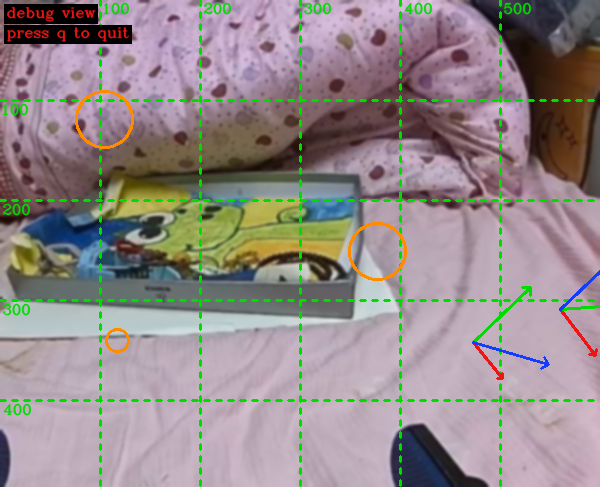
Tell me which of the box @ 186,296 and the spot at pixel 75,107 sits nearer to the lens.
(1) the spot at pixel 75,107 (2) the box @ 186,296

2

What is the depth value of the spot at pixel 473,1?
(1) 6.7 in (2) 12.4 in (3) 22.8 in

3

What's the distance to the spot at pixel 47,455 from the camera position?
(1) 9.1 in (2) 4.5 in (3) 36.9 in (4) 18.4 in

1

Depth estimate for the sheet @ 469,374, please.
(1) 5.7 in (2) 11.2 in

2

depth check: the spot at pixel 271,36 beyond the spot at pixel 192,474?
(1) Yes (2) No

1

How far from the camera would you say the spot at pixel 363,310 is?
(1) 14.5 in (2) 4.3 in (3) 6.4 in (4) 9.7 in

1

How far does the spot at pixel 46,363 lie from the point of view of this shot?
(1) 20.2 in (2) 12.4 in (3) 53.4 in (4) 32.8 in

2

